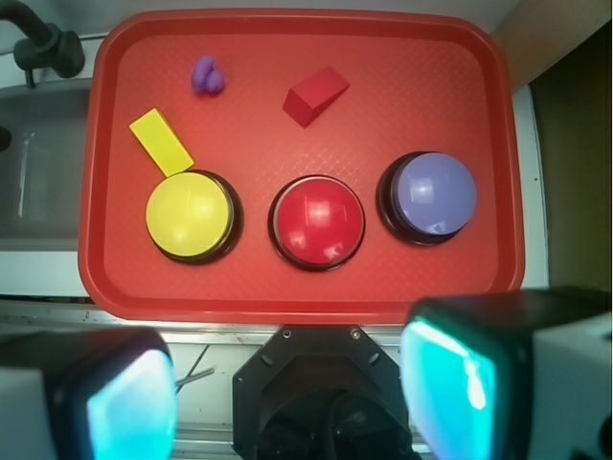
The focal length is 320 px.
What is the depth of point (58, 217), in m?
0.295
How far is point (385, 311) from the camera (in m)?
0.278
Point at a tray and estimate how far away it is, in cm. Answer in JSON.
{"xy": [498, 144], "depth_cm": 29.9}
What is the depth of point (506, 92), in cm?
29.8
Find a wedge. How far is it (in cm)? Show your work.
Pixel: (317, 94)
Opposite edges: (291, 115), (336, 71)
Span in the image = √((336 − 291)² + (115 − 71)²) = 63 px
Real span ≈ 6.2 cm
Distance = focal length × real span / span in the image = 320 × 6.2 / 63 = 31.5 cm
